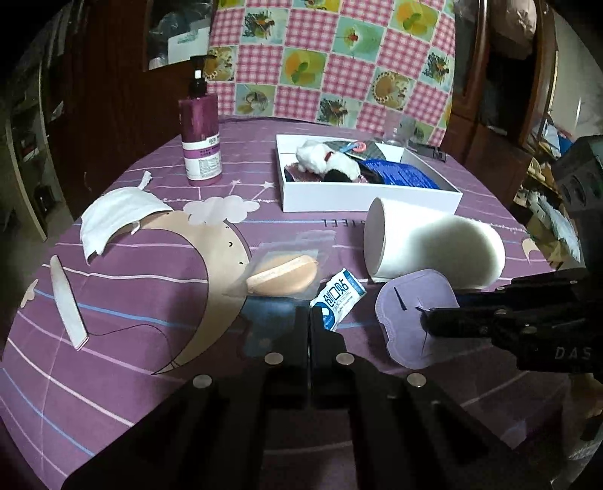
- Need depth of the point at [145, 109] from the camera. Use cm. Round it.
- About 55 cm
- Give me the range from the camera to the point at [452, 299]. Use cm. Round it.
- About 14 cm
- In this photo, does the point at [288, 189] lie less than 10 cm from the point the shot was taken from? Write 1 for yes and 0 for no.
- 0
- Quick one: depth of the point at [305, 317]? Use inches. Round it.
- About 4 in
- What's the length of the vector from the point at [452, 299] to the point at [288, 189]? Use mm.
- About 193 mm
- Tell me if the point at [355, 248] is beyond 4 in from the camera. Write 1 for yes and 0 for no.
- 1
